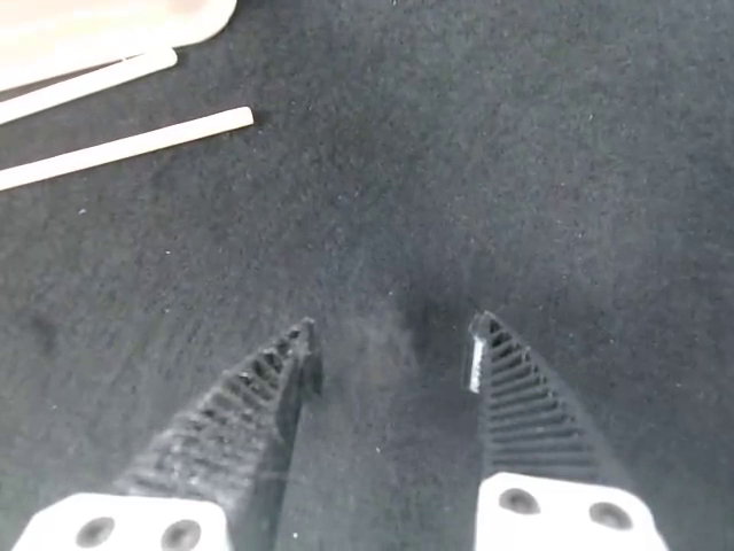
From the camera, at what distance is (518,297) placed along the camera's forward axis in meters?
0.16

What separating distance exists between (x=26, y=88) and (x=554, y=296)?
7.55 inches

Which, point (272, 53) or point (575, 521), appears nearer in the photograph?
point (575, 521)

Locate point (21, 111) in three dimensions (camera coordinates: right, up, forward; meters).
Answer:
(-0.118, 0.054, 0.182)

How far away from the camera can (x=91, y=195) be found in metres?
0.18

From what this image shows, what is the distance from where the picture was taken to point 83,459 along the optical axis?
0.17 metres

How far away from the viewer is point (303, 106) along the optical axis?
0.18 metres

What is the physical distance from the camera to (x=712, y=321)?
158 millimetres

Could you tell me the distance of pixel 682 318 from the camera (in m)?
0.16

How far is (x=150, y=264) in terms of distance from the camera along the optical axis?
0.17 metres

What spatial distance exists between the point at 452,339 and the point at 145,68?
139mm

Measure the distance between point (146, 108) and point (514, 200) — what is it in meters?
0.13

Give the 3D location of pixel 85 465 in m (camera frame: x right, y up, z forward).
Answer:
(-0.087, -0.063, 0.166)

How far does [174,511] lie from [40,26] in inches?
6.78

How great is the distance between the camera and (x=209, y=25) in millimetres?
180

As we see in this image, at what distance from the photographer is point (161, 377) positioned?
16.8 cm

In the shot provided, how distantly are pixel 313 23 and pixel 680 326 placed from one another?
153 mm

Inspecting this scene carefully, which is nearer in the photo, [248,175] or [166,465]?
[166,465]

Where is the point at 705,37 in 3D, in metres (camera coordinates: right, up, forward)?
(0.113, 0.075, 0.169)

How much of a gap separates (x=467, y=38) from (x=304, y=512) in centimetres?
16.1

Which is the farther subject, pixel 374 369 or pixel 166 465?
pixel 374 369
